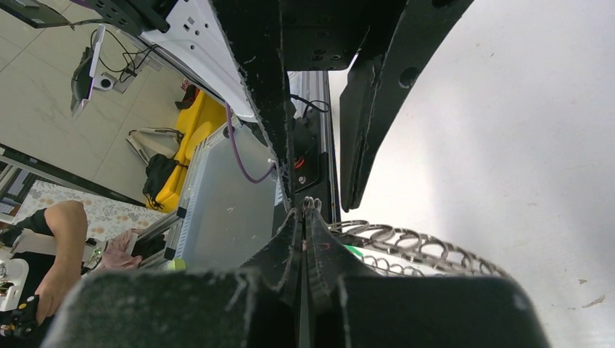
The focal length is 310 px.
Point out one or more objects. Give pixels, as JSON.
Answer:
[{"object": "ring", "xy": [413, 243]}]

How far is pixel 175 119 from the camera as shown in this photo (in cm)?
304.8

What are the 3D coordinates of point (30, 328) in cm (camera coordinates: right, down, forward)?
(-63.7, 34.7, 71.3)

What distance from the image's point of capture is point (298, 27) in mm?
132

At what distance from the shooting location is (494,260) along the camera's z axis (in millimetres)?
304

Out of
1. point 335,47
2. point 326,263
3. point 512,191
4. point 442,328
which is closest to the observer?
point 442,328

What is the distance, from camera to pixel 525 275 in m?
0.281

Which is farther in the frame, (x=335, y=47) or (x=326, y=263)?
(x=335, y=47)

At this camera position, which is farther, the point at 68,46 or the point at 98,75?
the point at 68,46

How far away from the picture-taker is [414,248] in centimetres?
36.6

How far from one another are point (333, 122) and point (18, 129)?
257.0 cm

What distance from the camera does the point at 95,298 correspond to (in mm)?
32

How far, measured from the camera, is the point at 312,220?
0.405 feet

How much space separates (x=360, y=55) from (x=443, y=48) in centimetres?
43.5

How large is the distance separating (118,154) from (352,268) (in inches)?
115.71

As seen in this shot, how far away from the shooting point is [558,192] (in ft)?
0.966

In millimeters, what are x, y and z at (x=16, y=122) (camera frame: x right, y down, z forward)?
(-2012, -373, 2141)

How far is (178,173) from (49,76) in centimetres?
121.1
